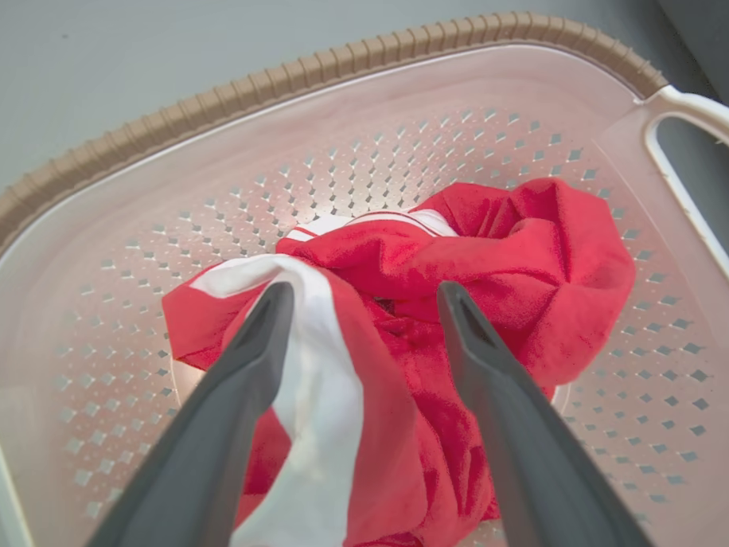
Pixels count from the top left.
lens-to-pixel (x=265, y=119) distance (meters) ... 0.149
farther from viewpoint the basket at (x=195, y=120) vs pixel (x=263, y=234) ... pixel (x=263, y=234)
pixel (x=634, y=365) distance to camera (meters) ... 0.205
pixel (x=526, y=195) depth estimate (meters) ... 0.175
measured distance the basket at (x=195, y=120) to pixel (x=526, y=195) (meters) ... 0.141
